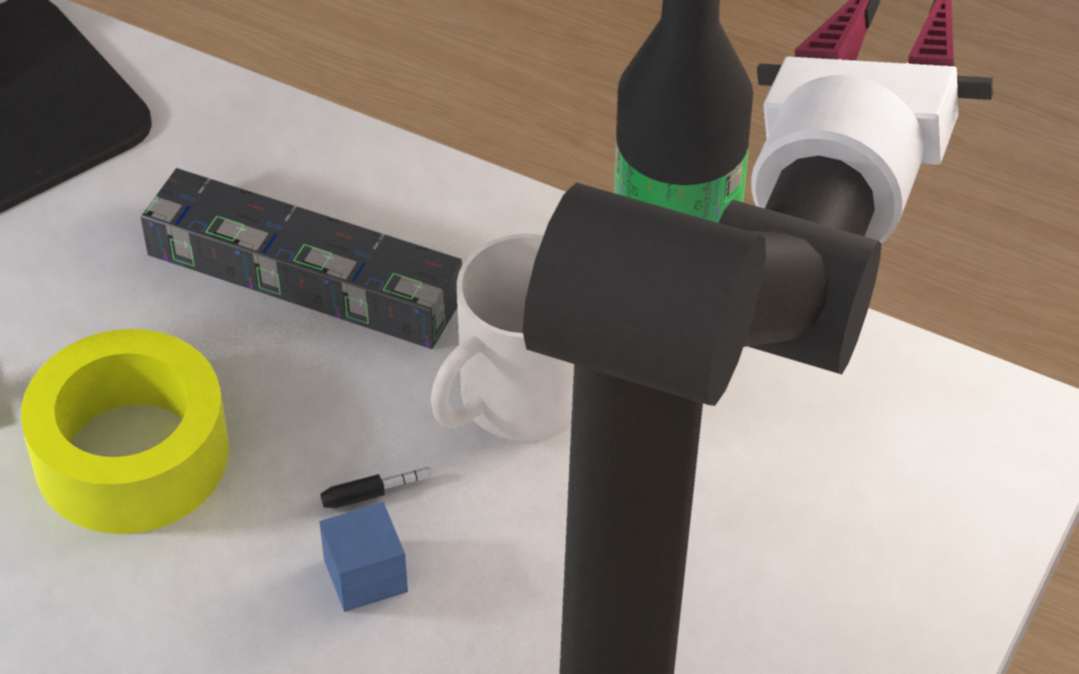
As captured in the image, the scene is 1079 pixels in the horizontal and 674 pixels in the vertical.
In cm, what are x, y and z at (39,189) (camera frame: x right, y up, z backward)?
(-32.2, 9.5, -154.0)

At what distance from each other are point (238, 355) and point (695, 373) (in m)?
0.686

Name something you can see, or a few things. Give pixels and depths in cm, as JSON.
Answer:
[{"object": "box", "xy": [303, 257], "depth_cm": 146.0}]

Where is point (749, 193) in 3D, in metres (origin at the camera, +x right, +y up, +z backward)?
(0.240, 0.164, -2.731)

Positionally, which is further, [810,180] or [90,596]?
[90,596]

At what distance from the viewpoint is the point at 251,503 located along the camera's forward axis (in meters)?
1.387

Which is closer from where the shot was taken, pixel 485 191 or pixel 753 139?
pixel 485 191

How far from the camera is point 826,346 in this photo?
104.8cm

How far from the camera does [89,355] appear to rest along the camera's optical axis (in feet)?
4.581

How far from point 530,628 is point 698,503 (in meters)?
0.129

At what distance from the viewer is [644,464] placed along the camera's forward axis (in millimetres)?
874

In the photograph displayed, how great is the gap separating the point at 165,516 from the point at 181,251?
19.8cm

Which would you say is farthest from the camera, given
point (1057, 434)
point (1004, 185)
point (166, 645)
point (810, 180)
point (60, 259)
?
point (1004, 185)

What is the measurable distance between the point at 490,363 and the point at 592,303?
1.820 feet

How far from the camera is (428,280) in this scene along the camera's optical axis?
1.447 metres

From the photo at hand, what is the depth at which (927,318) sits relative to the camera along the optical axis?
8.565 feet

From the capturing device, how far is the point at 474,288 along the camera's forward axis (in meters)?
1.401

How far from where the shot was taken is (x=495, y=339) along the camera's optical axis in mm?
1350
